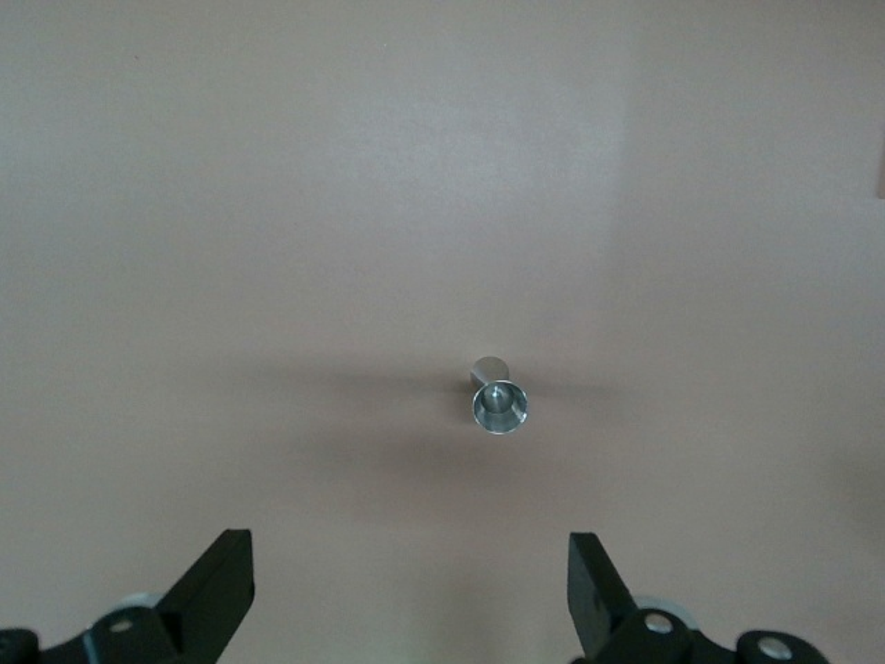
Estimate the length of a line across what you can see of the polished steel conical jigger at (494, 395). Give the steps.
Actual size ≈ 4.6 cm
Edge pixels: (473, 397), (524, 393)
Apparent size = √((524 − 473)² + (397 − 393)²) = 51 px
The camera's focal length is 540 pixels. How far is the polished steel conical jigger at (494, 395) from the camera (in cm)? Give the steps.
Distance = focal length × actual size / apparent size = 540 × 4.6 / 51 = 48.7 cm
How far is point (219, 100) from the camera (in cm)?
51.4
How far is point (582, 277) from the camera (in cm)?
55.7
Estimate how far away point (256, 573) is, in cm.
61.4
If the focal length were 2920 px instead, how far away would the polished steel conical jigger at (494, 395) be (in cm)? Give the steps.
Distance = focal length × actual size / apparent size = 2920 × 4.6 / 51 = 263.4 cm
